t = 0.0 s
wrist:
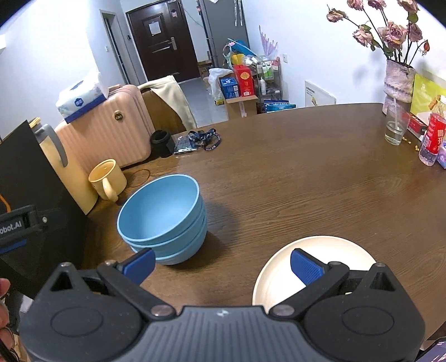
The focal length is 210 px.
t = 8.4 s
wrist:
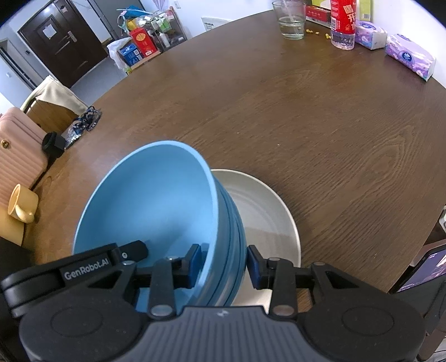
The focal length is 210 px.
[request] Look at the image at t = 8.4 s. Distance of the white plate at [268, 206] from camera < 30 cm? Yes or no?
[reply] yes
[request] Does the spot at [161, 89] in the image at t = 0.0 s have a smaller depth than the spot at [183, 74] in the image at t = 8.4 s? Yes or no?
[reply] no
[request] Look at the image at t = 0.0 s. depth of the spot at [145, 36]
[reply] about 316.4 cm
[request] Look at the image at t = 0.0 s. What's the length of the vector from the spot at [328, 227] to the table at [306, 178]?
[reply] about 13.7 cm
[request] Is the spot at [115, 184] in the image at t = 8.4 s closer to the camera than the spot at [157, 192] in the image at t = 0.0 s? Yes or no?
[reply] yes
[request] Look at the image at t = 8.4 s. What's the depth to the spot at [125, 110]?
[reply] about 43.1 cm
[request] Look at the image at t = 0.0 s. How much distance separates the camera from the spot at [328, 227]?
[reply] about 35.4 cm
